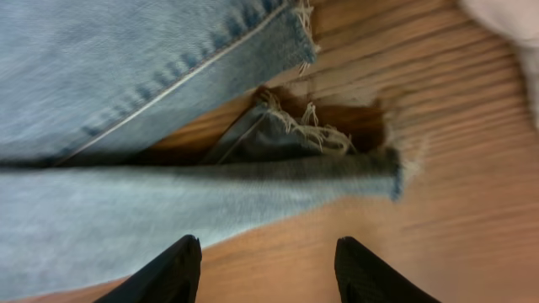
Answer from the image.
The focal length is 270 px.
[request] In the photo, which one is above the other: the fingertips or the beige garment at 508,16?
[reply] the beige garment at 508,16
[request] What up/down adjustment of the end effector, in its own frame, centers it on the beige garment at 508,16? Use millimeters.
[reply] up: 74
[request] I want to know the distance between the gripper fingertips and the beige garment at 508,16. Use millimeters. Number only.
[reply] 111
